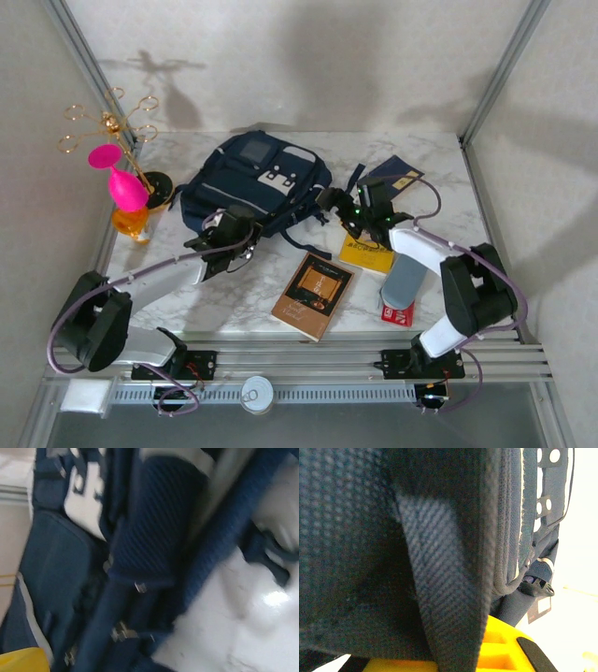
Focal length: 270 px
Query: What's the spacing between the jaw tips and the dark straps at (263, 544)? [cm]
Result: 11.1 cm
